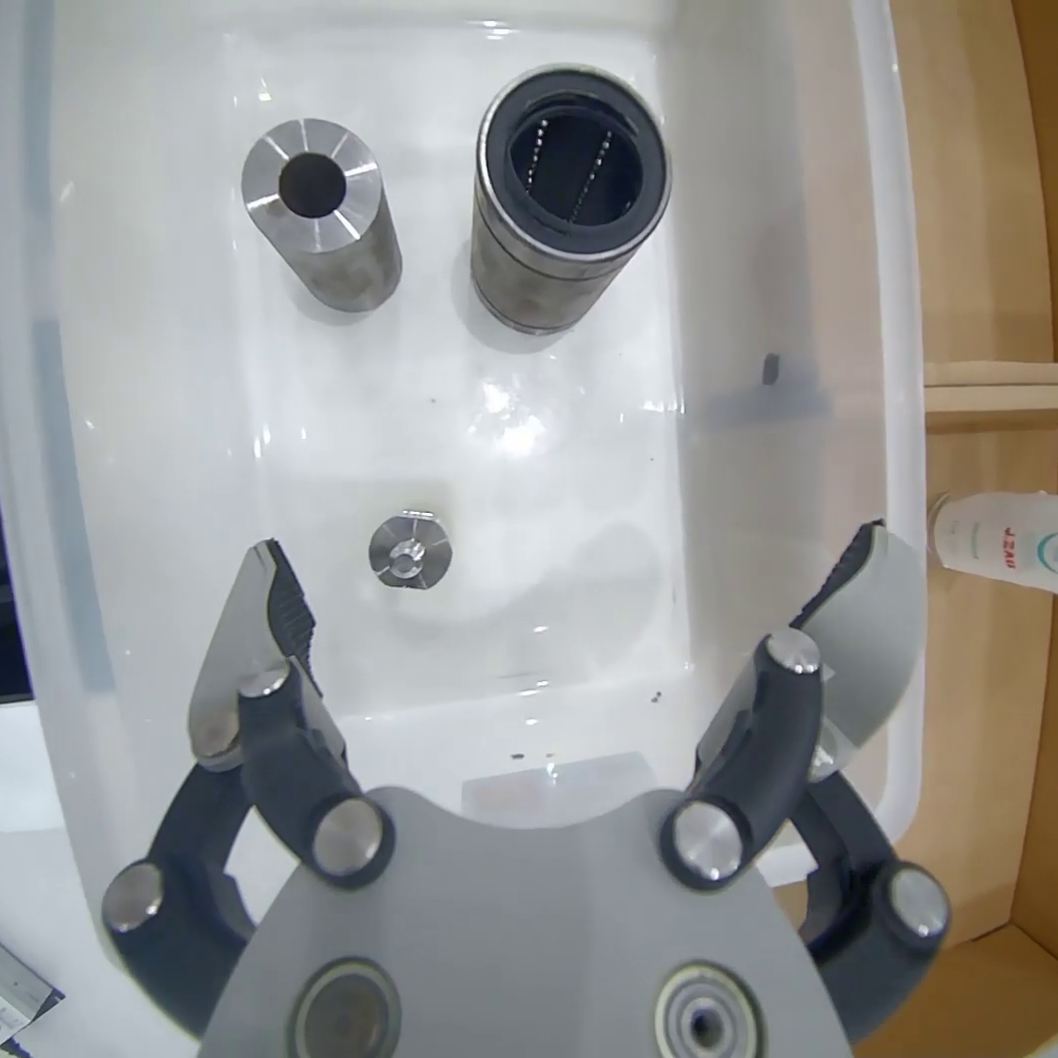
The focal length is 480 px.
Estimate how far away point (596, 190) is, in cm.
14.3
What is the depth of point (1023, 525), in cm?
18.1
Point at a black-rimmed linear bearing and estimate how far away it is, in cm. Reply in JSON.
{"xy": [566, 198], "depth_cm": 15.3}
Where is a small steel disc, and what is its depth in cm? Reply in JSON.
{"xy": [409, 550], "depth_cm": 14.0}
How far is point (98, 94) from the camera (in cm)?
15.6
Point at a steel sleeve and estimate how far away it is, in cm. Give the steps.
Pixel: (320, 214)
Opposite edges: (280, 254), (381, 171)
Size in the image = sqrt((381 - 280)**2 + (254 - 171)**2) = 131 px
Physical size ~ 3.6 cm
Distance = focal length * physical size / size in the image = 480 * 3.6 / 131 = 13.2 cm
